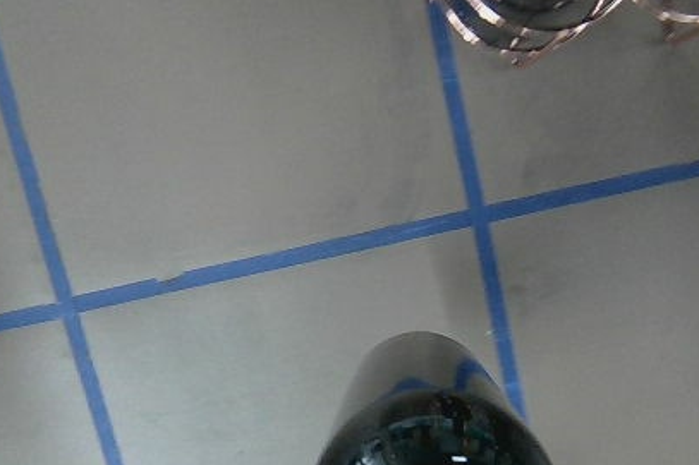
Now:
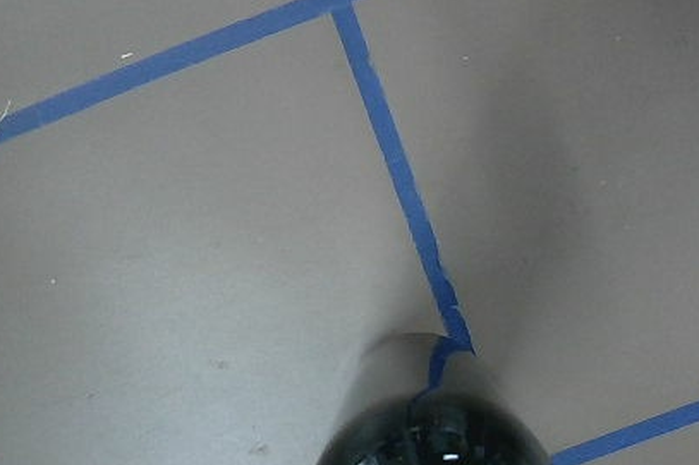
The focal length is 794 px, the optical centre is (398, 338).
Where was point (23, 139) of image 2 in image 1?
out of view
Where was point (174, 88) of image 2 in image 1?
out of view
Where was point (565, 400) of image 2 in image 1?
out of view
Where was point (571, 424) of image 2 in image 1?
out of view
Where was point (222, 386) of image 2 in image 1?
out of view
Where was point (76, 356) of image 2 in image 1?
out of view
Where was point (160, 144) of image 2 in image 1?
out of view
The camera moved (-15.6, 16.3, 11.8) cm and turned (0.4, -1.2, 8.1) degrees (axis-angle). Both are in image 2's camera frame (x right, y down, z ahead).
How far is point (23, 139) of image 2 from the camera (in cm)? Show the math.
Match in image 1: out of view, so can't triangulate
Depth by eye ≈ 35.5 cm
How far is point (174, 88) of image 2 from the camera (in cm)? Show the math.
Match in image 1: out of view, so can't triangulate
Depth by eye ≈ 35.3 cm
